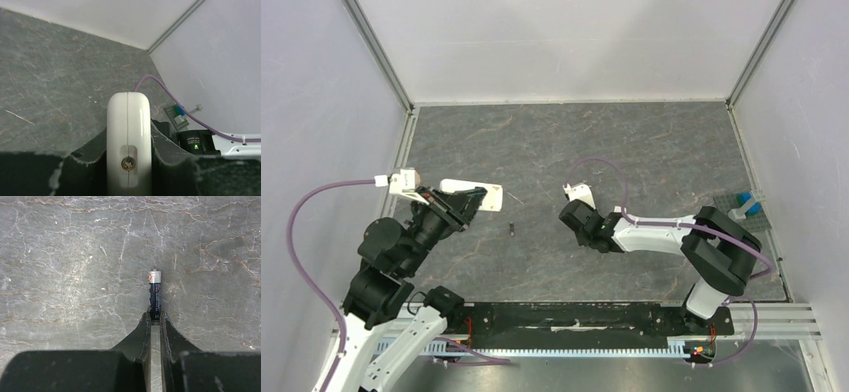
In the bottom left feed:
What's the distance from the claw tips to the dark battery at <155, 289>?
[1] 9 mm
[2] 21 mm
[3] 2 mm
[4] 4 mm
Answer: [2]
